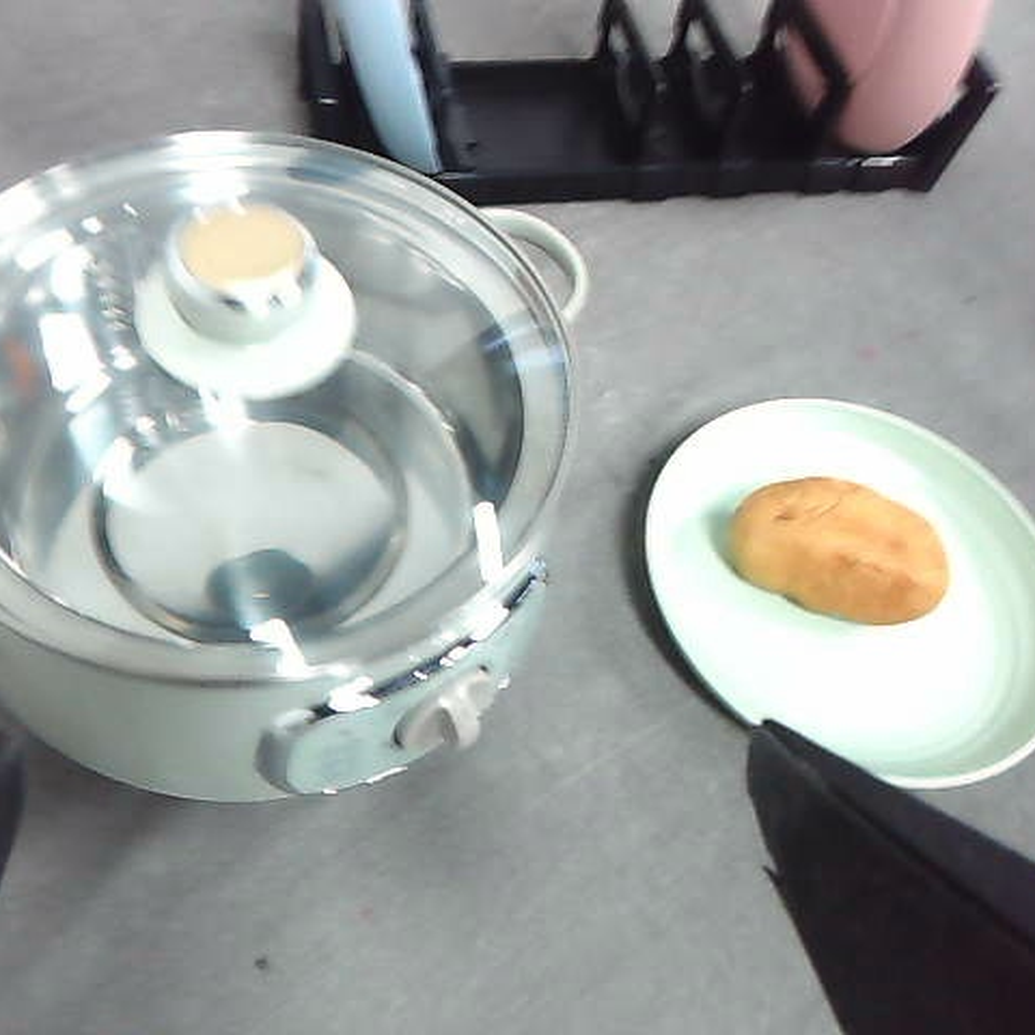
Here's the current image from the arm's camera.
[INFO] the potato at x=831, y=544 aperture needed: 2.4 inches
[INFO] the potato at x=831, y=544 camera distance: 17.4 inches
